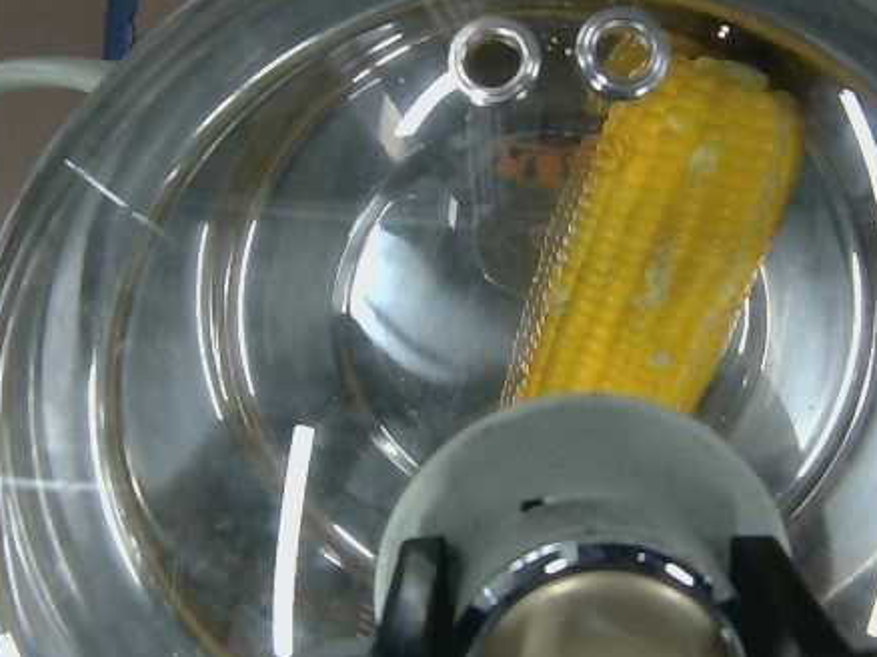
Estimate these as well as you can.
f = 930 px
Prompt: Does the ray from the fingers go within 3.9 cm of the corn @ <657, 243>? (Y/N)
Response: N.

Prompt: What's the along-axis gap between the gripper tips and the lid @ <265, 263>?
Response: 9.2 cm.

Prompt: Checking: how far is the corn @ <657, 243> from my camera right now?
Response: 22.3 cm.

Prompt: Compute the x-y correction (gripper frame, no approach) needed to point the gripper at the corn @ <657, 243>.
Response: 2.1 cm right / 5.3 cm up.

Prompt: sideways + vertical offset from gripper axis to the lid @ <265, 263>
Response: 8.0 cm left / 4.5 cm up.

